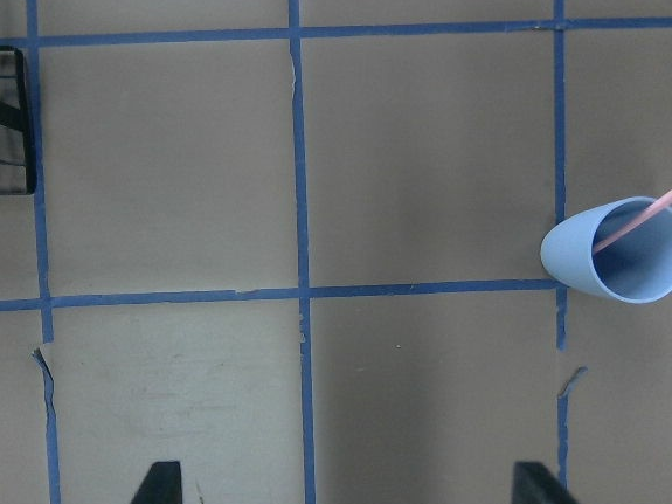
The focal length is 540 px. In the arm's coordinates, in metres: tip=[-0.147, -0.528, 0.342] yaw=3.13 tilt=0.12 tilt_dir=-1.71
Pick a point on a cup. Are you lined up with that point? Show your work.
Cup: at (614, 249)
Going straight down, the gripper lands at: (312, 344)
Offset right in the image ≈ 0.268 m
Offset up in the image ≈ 0.082 m
Image right, in the arm's axes = (cos(yaw), sin(yaw)) = (cos(3.13), sin(3.13)) = (-1.000, 0.012)
Image up, in the arm's axes = (-sin(yaw), cos(yaw)) = (-0.012, -1.000)
Move = offset right × image right + offset up × image up = 0.268 × (-1.000, 0.012) + 0.082 × (-0.012, -1.000) = (-0.269, -0.079) m
New position = tip + move = (-0.147, -0.528) + (-0.269, -0.079) = (-0.416, -0.607) m
Distance to move = √((-0.269)² + (-0.079)²) = 0.280 m
Lined up (within 0.02 m)? 0.280 ≥ 0.02, so no
